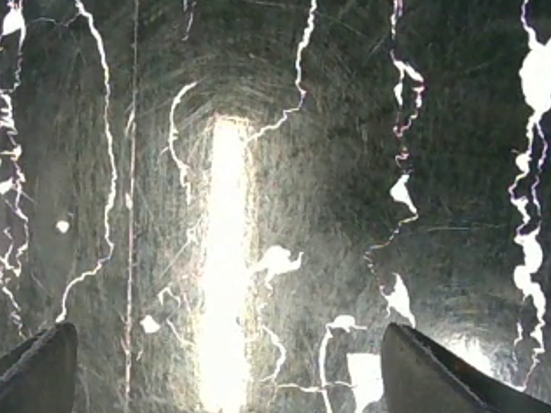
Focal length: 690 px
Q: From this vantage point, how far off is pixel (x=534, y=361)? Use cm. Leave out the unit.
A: 20.9
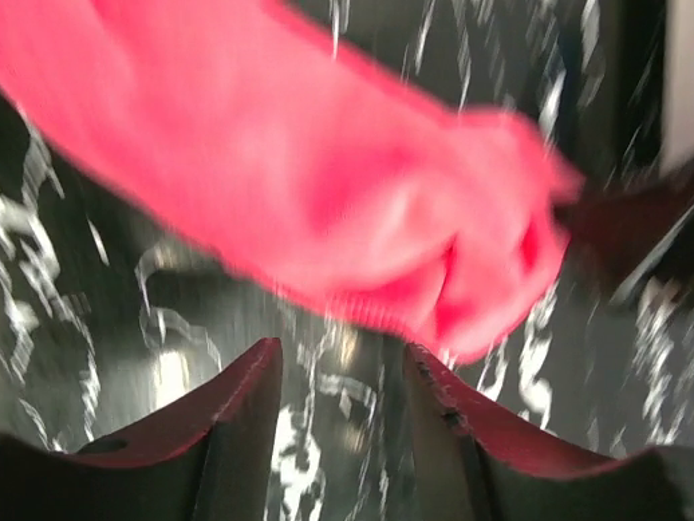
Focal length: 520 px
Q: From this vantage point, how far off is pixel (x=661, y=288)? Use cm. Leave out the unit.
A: 24.5
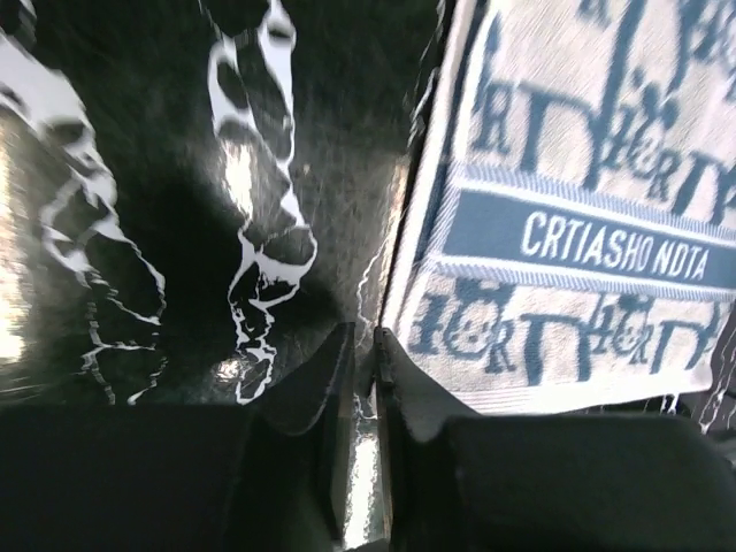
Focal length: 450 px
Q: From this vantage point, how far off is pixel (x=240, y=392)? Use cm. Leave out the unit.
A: 15.2
